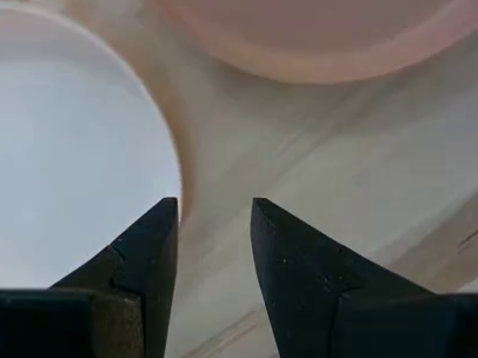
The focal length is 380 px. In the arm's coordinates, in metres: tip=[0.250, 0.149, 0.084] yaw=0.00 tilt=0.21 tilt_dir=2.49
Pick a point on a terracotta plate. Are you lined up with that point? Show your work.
Terracotta plate: at (317, 8)
Where the gripper would land: (234, 145)
Gap right in the picture: about 0.037 m
Gap up in the picture: about 0.067 m
Picture right, in the arm's axes = (cos(yaw), sin(yaw)) = (cos(0.00), sin(0.00)) = (1.000, 0.000)
Picture up, in the arm's axes = (-sin(yaw), cos(yaw)) = (0.000, 1.000)
Move = gap right * picture right + gap up * picture up = 0.037 * (1.000, 0.000) + 0.067 * (0.000, 1.000) = (0.037, 0.067) m
Goal = tip + move = (0.250, 0.149) + (0.037, 0.067) = (0.287, 0.216) m
Length of the move = sqrt(0.037^2 + 0.067^2) = 0.077 m
Lined up (within 0.02 m)? 0.077 >= 0.02, so no
